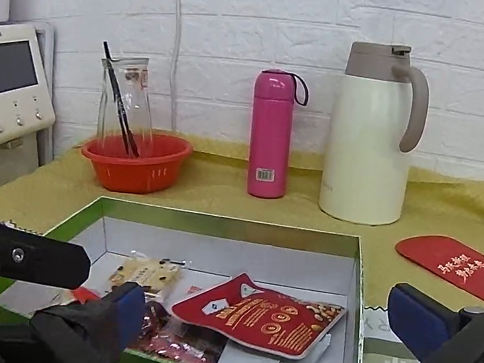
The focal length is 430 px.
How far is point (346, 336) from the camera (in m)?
0.33
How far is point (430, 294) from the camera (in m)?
0.43
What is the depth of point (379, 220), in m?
0.61
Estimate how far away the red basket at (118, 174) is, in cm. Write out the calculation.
True size ≈ 14.4 cm
Edge pixels: (93, 168), (184, 159)
Size in pixels = sqrt((184 - 93)^2 + (168 - 159)^2) = 91 px
Depth = focal length * true size / size in pixels = 430 * 14.4 / 91 = 68.0 cm
